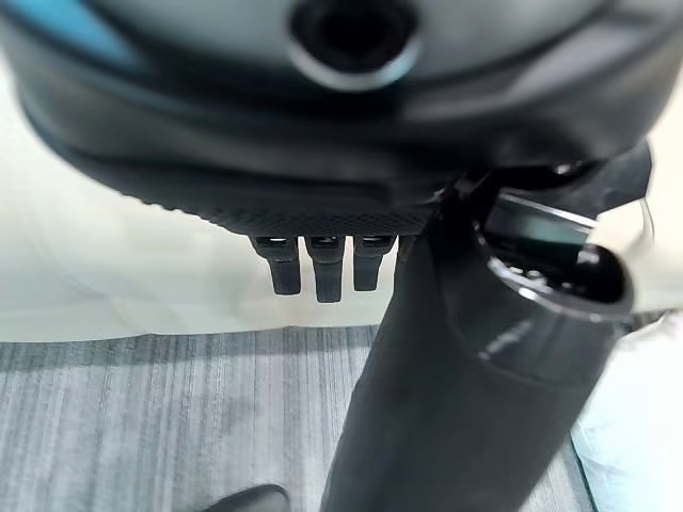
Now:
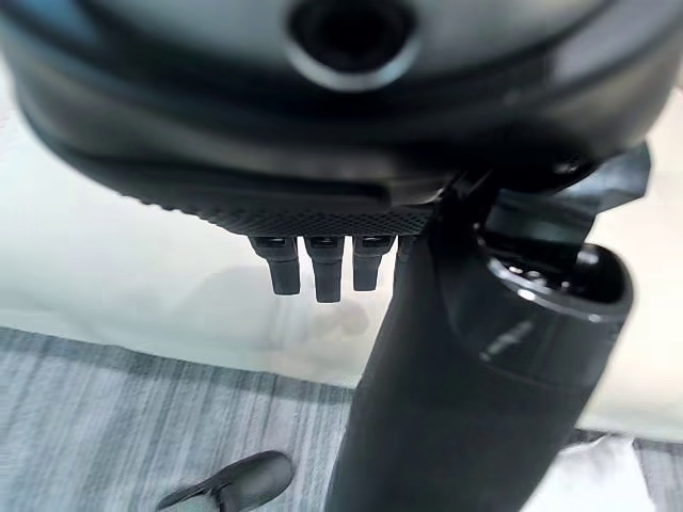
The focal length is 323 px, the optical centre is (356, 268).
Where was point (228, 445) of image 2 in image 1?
hidden
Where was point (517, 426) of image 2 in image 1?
on the gripper
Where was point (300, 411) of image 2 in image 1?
hidden
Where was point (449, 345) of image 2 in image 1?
on the gripper
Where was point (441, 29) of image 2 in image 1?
on the gripper
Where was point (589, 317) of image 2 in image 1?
on the gripper
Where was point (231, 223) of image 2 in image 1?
on the gripper
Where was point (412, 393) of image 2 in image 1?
on the gripper
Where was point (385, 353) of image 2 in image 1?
on the gripper
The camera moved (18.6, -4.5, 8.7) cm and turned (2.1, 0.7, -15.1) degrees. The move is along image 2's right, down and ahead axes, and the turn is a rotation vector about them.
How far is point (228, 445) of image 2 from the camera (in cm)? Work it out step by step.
Same point in image 1: hidden, so can't triangulate
Depth ≈ 56.1 cm
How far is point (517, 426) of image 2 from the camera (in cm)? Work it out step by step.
Same point in image 1: it moves with the camera, so can't triangulate
Depth ≈ 6.3 cm
